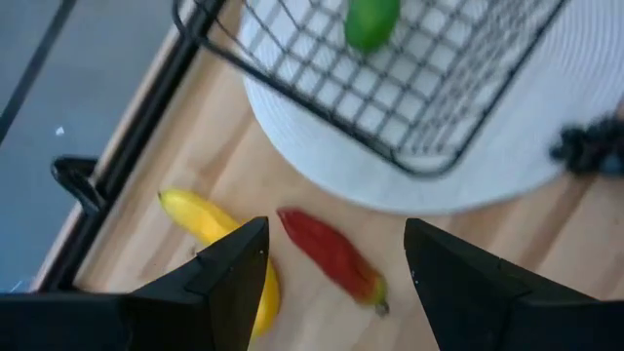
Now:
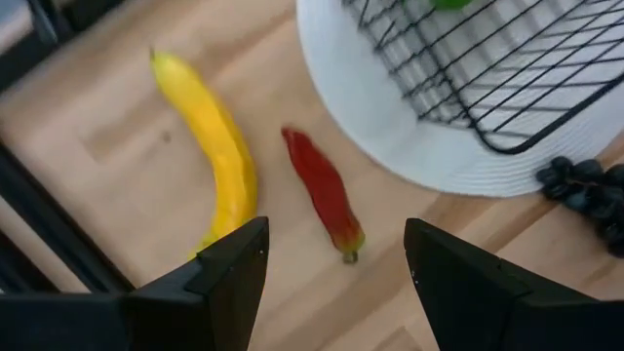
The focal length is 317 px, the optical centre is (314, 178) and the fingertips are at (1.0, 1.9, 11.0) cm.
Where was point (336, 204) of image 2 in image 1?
[342, 264]
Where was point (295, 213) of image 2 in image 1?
[313, 290]
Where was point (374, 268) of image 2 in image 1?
[413, 315]
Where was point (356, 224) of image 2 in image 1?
[372, 274]
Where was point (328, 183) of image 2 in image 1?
[328, 248]
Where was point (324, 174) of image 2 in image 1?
[324, 237]
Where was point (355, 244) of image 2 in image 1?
[378, 294]
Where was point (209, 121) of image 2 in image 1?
[211, 231]
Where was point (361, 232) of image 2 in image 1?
[380, 281]
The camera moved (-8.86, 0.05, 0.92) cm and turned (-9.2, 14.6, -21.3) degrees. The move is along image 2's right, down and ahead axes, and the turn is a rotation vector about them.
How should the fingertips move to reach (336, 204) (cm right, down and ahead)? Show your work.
In image 1: (342, 264)
Lens distortion: small
Without the rotation = (342, 264) rotated by (9.2, -14.6, 21.3) degrees = (239, 203)
Parallax in x = 239 - 336 = -97 px
Pixels from centre = 239 - 314 = -75 px
Depth = (focal length × move right - pixels from centre × move ahead) / parallax = (317 × (-8.86) - (-75) × 0.92) / (-97) = (-2808.62 - (-69)) / (-97) = -2739.62 / (-97) = 28.2 cm
Right of the camera = (x - centre x) × depth / focal length = (336 - 314) × 28.2 / 317 = 2.0 cm
Down from the camera = (y - centre y) × depth / focal length = (204 - 178) × 28.2 / 317 = 2.3 cm
Offset = (right, down, depth) - fingertips = (2.0, 2.3, 28.2) - (1.0, 1.9, 11.0) = (1.0, 0.4, 17.2) cm
Between the fingers? no
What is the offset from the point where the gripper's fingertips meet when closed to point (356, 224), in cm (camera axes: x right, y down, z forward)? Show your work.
In image 1: (372, 274)
Lens distortion: small
Without the rotation = (372, 274) rotated by (9.2, -14.6, 21.3) degrees = (263, 221)
Parallax in x = 263 - 356 = -93 px
Pixels from centre = 263 - 314 = -51 px
Depth = (focal length × move right - pixels from centre × move ahead) / parallax = (317 × (-8.86) - (-51) × 0.92) / (-93) = (-2808.62 - (-46.92)) / (-93) = -2761.7 / (-93) = 29.7 cm
Right of the camera = (x - centre x) × depth / focal length = (356 - 314) × 29.7 / 317 = 3.9 cm
Down from the camera = (y - centre y) × depth / focal length = (224 - 178) × 29.7 / 317 = 4.3 cm
Offset = (right, down, depth) - fingertips = (3.9, 4.3, 29.7) - (1.0, 1.9, 11.0) = (2.9, 2.4, 18.7) cm
Between the fingers? no
